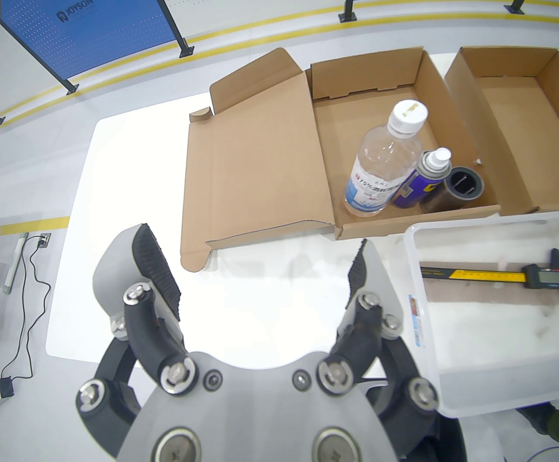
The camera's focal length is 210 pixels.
Which is nearer in depth, the table at pixel [261, 271] or the spray can at pixel [421, 183]?
spray can
please estimate depth for the black cylinder at pixel [458, 190]
Answer in cm. Digits only.
27.7
Nearer to camera: the surface at [241, 196], or the bottle at pixel [384, 166]?
bottle at pixel [384, 166]
From where this photo was taken, how far away is the surface at [256, 187] (cm)? Digits only.
35.9
Work out how far the surface at [388, 407] is from the camera's viewpoint. Answer in cm. Digits only.
6.7
